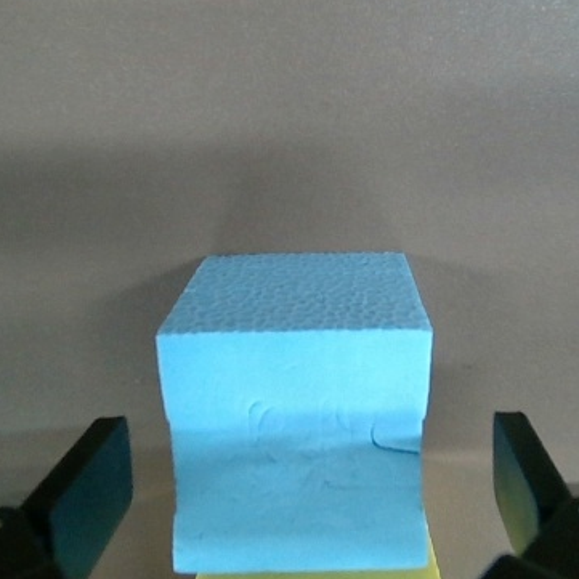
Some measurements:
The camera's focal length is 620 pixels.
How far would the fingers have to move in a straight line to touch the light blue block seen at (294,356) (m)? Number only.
0.043
